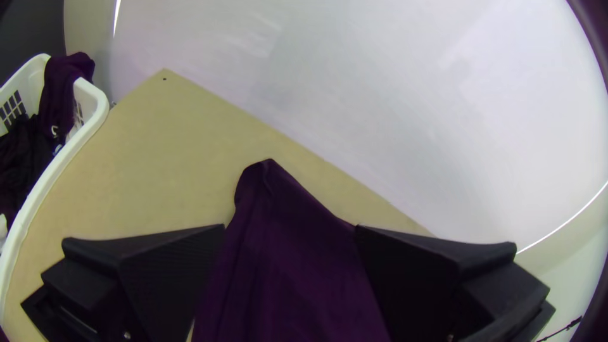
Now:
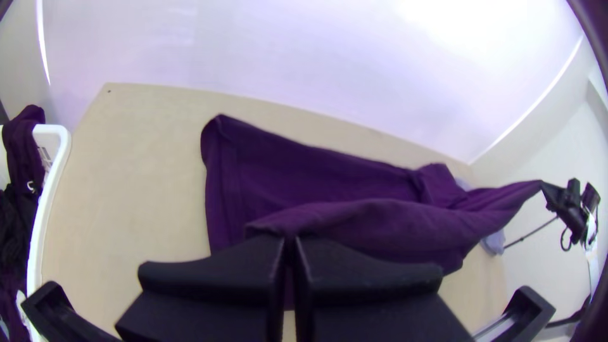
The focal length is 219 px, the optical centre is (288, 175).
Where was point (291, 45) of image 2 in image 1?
[362, 106]
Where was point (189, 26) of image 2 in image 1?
[268, 46]
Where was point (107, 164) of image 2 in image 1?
[133, 160]
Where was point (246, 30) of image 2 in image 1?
[324, 74]
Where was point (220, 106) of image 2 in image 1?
[272, 147]
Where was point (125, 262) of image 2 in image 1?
hidden
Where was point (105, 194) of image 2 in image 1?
[120, 191]
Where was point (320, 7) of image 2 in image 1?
[404, 78]
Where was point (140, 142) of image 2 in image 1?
[176, 152]
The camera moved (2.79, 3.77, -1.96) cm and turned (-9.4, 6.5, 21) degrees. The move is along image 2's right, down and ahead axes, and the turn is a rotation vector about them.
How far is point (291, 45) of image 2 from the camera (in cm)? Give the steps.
In image 1: (362, 106)
Lens distortion: too large to triangulate
Depth ≈ 41.2 cm
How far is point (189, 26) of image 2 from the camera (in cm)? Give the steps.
In image 1: (268, 46)
Lens distortion: too large to triangulate
Depth ≈ 34.0 cm
